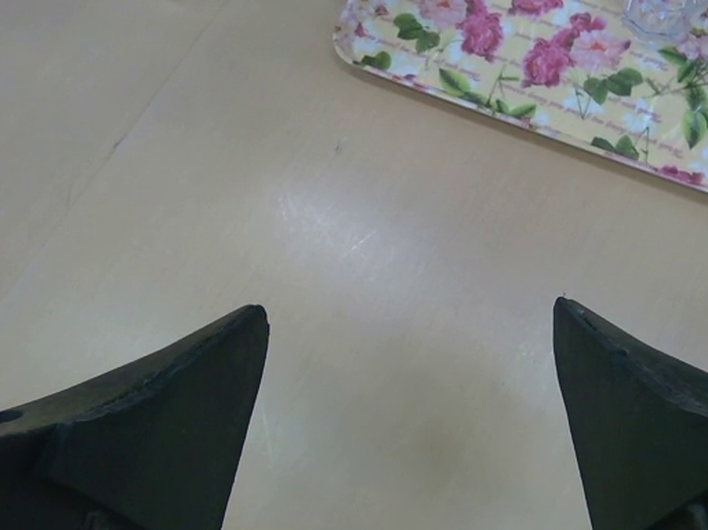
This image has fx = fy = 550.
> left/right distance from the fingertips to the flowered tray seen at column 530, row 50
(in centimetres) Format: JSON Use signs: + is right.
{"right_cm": 7.4}
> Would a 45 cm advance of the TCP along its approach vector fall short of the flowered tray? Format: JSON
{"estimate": false}
